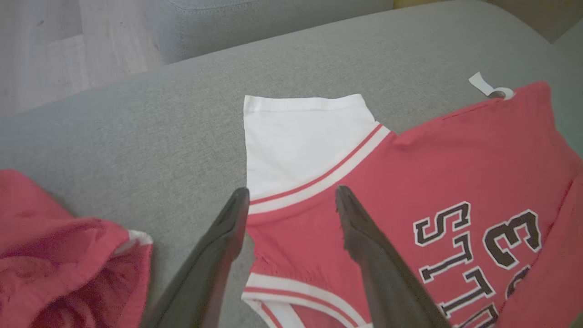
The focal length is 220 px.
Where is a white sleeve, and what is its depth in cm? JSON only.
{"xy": [300, 136], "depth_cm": 23.4}
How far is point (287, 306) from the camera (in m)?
0.173
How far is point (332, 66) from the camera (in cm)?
29.0
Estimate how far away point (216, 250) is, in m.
0.072
